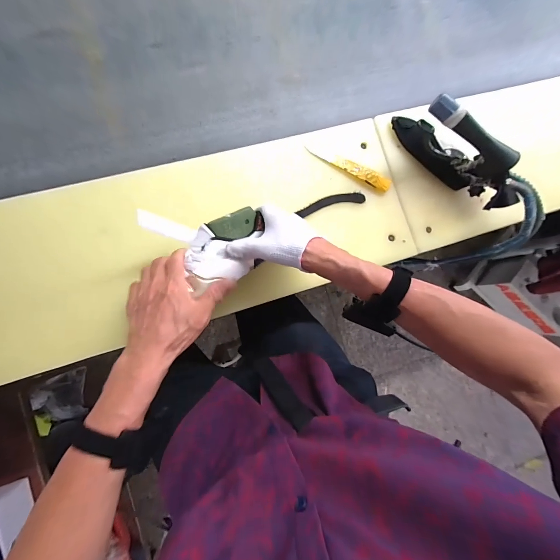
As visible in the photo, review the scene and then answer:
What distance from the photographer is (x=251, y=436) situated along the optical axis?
401 mm

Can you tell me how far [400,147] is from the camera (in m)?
0.514

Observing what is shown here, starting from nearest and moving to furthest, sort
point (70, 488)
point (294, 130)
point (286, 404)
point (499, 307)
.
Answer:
point (70, 488) < point (286, 404) < point (294, 130) < point (499, 307)

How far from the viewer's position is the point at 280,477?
280 millimetres

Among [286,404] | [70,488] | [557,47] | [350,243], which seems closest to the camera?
[70,488]

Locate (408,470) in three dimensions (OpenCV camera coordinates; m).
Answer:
(0.102, 0.151, 0.225)

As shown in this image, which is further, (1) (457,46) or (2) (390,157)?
(1) (457,46)

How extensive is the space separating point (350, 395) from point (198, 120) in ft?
1.821

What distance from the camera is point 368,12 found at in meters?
0.587

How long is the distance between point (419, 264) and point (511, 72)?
45.7 cm

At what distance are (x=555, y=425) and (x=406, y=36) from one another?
732 mm

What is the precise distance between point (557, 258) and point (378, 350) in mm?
691

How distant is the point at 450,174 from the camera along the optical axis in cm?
51.3

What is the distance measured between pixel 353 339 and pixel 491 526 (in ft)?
3.611

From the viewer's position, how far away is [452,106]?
1.391ft

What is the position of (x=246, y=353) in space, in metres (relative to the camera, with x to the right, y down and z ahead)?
(-0.067, 0.147, 0.570)

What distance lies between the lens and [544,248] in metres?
1.019

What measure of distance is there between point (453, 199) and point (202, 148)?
48.0 cm

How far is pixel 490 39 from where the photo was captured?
62.5 cm

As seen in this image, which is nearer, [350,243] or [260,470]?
[260,470]

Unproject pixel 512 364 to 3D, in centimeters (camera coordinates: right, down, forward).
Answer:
(22.0, 8.0, 26.9)

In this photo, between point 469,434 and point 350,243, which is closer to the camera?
point 350,243

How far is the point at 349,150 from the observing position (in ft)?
1.682
